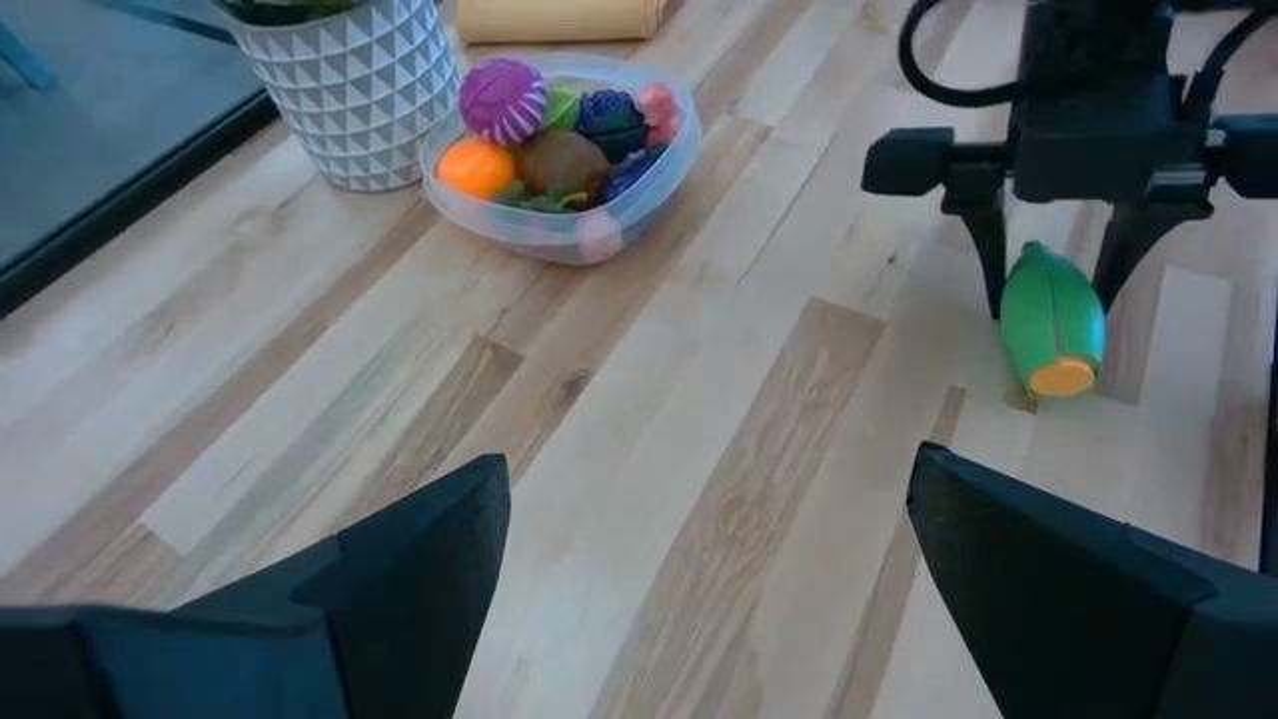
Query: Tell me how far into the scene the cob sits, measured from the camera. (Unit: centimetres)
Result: 32.1 centimeters
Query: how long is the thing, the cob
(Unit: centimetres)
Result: 7.7 centimeters
